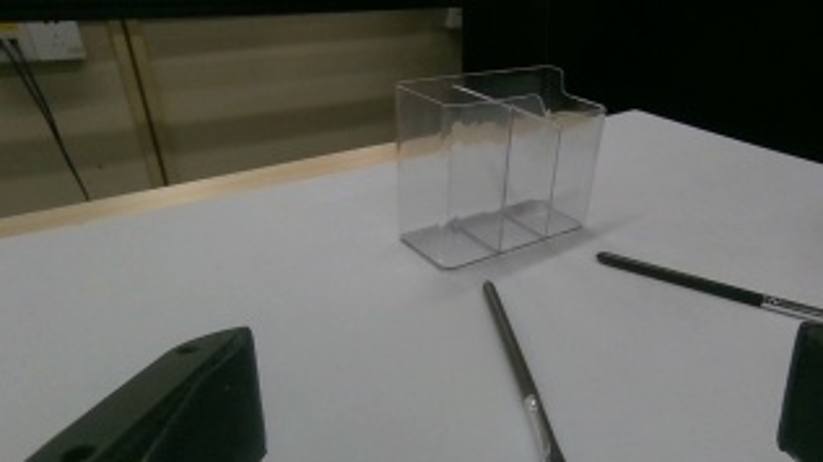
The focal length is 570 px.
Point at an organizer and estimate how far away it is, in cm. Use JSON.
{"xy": [497, 136], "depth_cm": 31.6}
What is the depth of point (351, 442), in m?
0.230
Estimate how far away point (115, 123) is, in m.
1.264
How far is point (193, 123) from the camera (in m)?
1.383
